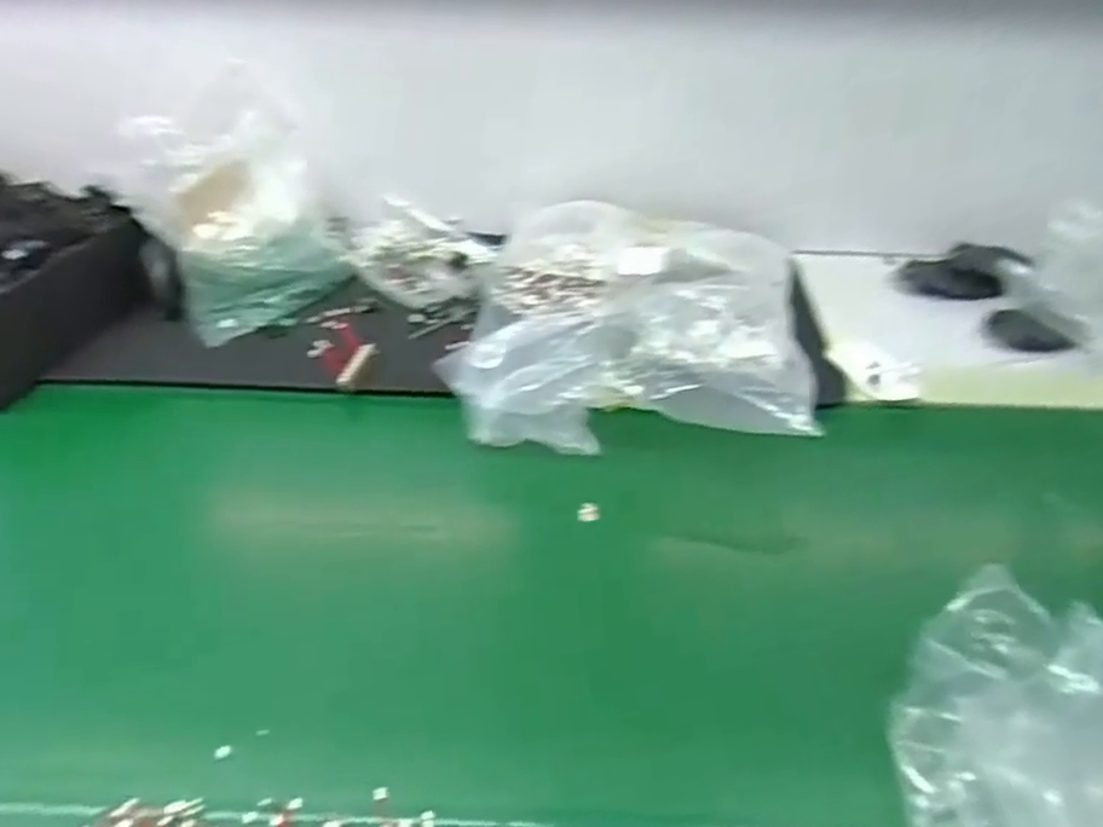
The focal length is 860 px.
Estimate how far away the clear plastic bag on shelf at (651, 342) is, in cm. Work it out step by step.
Endpoints: (435, 366), (812, 366)
True span ≈ 35.1 cm
Span in pixels = 812 - 435 = 377 px
Distance = focal length · true span / span in pixels = 860 · 35.1 / 377 = 80.1 cm
